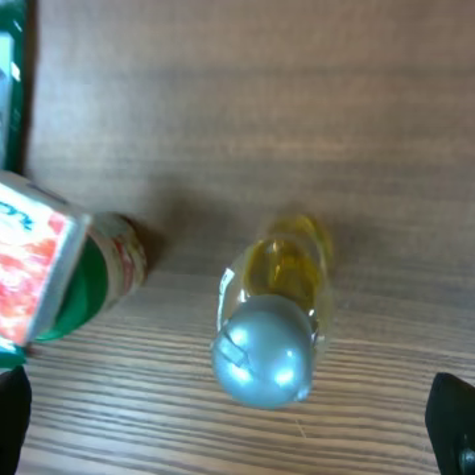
Prompt: How far forward along the gripper's axis does the bottle at pixel x=275, y=308 sit relative to the gripper's fingertips?
Response: 41 mm

Prompt: Tell me the along-axis distance from the gripper's tips to the packet at pixel x=23, y=236.
Response: 111 mm

Prompt: quick check: the bottle at pixel x=275, y=308 left or right of the tool tip
Response: Right

Prompt: Before grasping the packet at pixel x=23, y=236, should you move the gripper right? True or false?
Response: False

